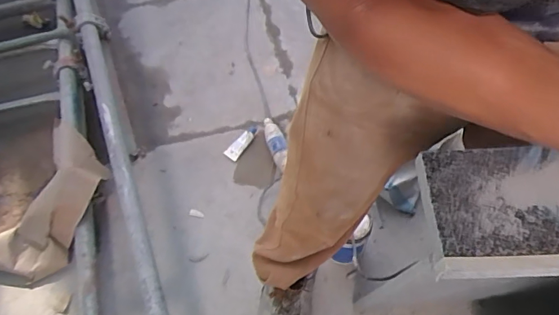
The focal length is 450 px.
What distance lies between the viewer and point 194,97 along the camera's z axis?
4.311ft

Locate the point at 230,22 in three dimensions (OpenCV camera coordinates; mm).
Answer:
(-158, -432, 1447)

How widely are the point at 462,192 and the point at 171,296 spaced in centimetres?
83.5

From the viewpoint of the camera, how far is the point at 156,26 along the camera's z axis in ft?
4.563

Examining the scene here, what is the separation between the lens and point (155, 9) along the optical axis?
1.429 m

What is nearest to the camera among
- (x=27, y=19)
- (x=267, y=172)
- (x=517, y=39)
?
(x=517, y=39)

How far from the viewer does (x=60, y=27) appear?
1.157m

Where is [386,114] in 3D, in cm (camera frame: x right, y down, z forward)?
(12.4, -5.0, 52.6)

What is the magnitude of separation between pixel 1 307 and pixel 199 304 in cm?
46.0

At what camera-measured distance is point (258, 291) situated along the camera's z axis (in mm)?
1056

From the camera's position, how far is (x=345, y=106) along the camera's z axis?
20.52 inches

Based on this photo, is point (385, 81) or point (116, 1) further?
point (116, 1)

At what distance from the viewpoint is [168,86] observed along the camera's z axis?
131.4 centimetres

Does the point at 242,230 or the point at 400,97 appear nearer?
the point at 400,97

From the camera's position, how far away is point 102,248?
3.533 ft

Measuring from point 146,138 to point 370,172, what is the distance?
802 millimetres

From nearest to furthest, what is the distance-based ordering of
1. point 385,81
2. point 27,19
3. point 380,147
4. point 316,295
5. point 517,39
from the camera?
point 517,39
point 385,81
point 380,147
point 316,295
point 27,19

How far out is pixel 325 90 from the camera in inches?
20.92

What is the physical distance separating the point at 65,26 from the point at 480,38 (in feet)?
3.763

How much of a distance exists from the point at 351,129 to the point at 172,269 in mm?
675

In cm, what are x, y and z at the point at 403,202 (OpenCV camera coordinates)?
(30.9, 11.1, 112.6)

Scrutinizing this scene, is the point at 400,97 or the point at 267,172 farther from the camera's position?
the point at 267,172

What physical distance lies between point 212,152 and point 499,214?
0.965 meters
